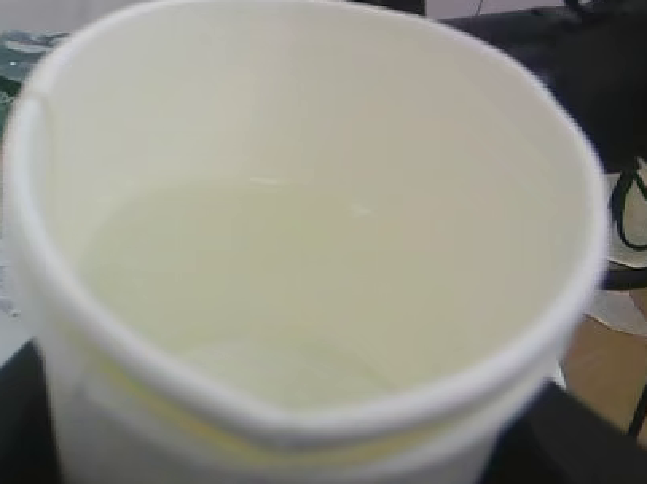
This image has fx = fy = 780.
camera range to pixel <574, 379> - 70.4 in
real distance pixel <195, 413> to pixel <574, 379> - 72.0 in
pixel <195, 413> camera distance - 2.6 in
